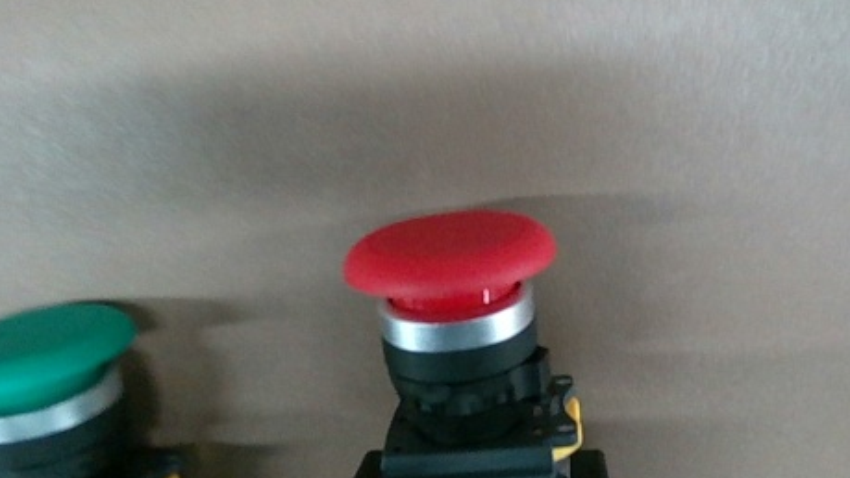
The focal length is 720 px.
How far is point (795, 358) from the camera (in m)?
0.17
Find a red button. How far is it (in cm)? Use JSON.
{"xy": [454, 265], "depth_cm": 13.0}
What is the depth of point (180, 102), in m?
0.16
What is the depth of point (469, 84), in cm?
15.5
